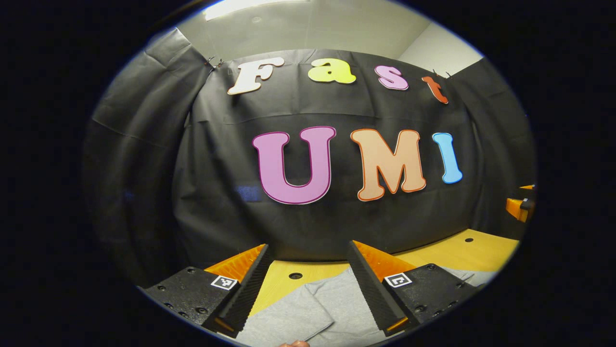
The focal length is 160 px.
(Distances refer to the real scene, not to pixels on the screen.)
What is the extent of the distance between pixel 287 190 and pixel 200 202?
38.2 centimetres

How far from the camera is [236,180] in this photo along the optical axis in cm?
55.5

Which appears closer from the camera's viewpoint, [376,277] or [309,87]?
[376,277]

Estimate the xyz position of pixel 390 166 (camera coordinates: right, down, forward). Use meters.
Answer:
(0.317, -0.043, 0.533)

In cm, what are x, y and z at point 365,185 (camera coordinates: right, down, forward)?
(20.7, 3.7, 53.4)

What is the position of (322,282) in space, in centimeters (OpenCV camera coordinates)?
(4.7, 40.0, 39.9)

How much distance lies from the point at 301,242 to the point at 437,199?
2.037 ft

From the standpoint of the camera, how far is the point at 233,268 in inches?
3.26

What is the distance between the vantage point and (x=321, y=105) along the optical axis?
569mm

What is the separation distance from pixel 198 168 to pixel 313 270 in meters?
0.66

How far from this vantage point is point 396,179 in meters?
0.53

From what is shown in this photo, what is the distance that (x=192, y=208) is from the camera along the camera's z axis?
0.51 metres

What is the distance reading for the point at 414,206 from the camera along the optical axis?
0.51 metres

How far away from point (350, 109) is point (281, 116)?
0.931 ft

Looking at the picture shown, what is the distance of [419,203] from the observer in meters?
0.51

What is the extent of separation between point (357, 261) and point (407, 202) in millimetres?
554

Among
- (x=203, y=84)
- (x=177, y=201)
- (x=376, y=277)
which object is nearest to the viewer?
(x=376, y=277)

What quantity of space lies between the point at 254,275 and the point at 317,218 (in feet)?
1.57

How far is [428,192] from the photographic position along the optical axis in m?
0.50

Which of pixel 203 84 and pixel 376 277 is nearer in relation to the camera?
pixel 376 277

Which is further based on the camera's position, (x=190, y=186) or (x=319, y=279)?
(x=190, y=186)

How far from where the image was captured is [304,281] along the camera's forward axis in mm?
424

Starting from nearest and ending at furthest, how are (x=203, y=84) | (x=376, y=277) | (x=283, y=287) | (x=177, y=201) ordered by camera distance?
(x=376, y=277) → (x=283, y=287) → (x=177, y=201) → (x=203, y=84)
